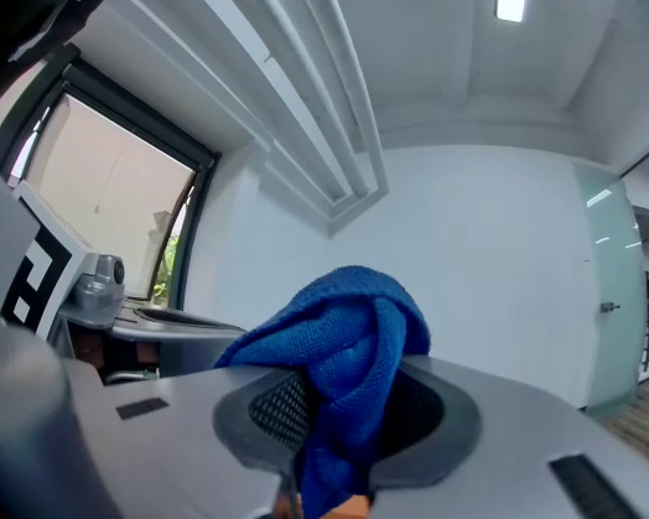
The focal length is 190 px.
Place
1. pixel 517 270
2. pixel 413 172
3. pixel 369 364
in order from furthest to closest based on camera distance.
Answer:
pixel 413 172
pixel 517 270
pixel 369 364

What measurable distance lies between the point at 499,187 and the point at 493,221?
0.340 metres

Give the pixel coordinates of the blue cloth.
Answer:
(337, 330)

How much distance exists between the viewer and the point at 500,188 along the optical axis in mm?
1098

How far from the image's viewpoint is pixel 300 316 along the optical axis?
9.3cm

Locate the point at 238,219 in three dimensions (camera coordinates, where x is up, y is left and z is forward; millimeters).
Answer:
(167, 368, 766)

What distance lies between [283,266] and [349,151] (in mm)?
866

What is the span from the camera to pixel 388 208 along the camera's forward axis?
4.936 feet

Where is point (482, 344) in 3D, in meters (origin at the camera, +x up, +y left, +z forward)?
(-0.613, -1.090, 0.969)

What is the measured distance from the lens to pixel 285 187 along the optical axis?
1.146 meters

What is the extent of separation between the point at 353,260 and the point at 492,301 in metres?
1.121

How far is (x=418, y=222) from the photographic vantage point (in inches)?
53.65

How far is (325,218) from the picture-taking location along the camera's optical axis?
5.393 feet

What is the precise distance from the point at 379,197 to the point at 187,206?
4.640 feet

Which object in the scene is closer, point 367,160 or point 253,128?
point 253,128

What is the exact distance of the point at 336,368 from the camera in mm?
77

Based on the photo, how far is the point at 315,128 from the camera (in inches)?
41.93

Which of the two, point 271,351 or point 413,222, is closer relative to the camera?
point 271,351
